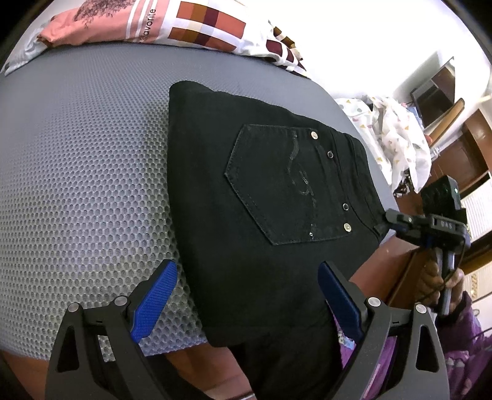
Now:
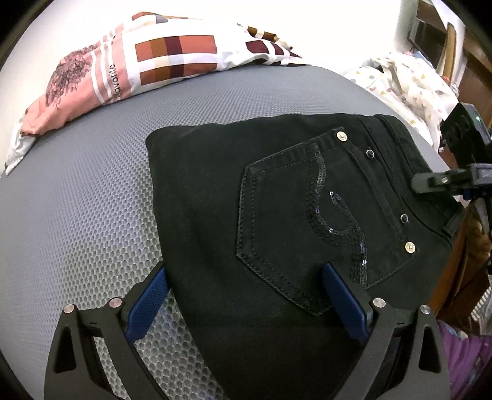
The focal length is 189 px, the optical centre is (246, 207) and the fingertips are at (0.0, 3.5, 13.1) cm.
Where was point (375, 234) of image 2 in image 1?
[324, 206]
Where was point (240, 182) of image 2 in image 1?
[239, 131]
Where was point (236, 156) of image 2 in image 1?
[238, 116]
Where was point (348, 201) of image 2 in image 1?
[309, 175]
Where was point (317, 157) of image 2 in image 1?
[294, 139]
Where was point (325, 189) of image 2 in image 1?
[295, 161]
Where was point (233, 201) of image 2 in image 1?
[231, 141]
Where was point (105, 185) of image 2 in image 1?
[115, 110]
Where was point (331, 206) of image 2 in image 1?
[297, 173]
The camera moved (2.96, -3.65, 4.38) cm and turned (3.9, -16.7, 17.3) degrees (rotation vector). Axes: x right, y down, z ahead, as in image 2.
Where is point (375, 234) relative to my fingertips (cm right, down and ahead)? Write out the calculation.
Match in image 1: (324, 206)
Lens distortion: too large to triangulate
Depth: about 11.8 cm
Right of the camera: about 9.7 cm
Down from the camera: about 2.0 cm
Offset = (right, down, depth) - fingertips = (9.7, 2.0, 11.8) - (0.0, 3.5, 13.1) = (9.7, -1.5, -1.3) cm
If I closed now, would that point be between the fingertips? no
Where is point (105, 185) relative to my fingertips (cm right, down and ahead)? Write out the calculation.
Match in image 1: (115, 110)
Lens distortion: too large to triangulate
Depth: about 16.4 cm
Right of the camera: about -15.5 cm
Down from the camera: about -2.4 cm
Offset = (right, down, depth) - fingertips = (-15.5, -2.4, 16.4) - (0.0, 3.5, 13.1) = (-15.5, -5.9, 3.3) cm
If I closed now, would that point be between the fingertips? no
